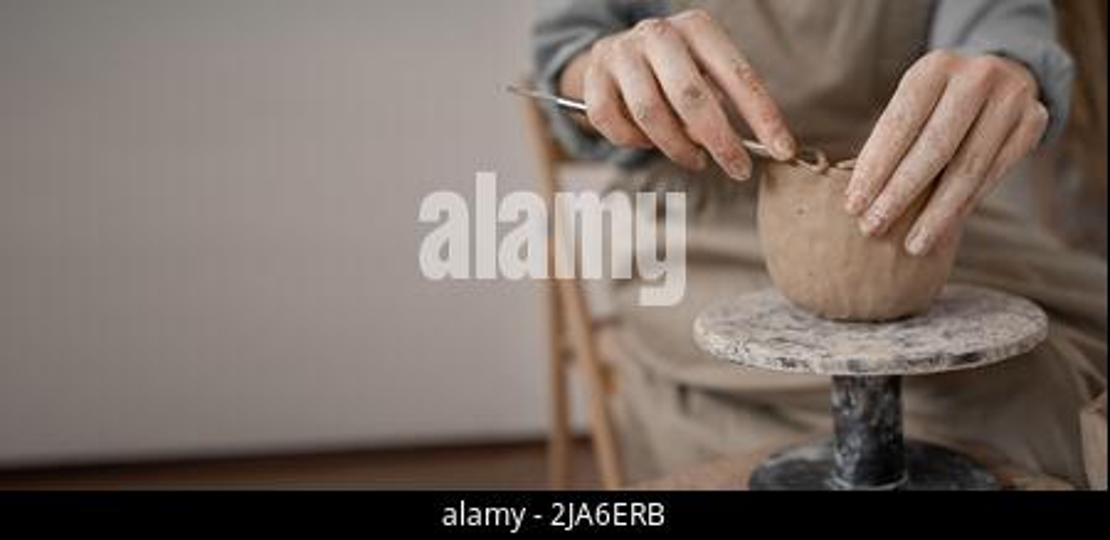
[INFO] true width of the clay pot: 0.1 m
[INFO] measured depth of the wooden chair leg at pixel (x=558, y=395): 1.9 m
[INFO] the clay pot distance to camera: 1.0 m
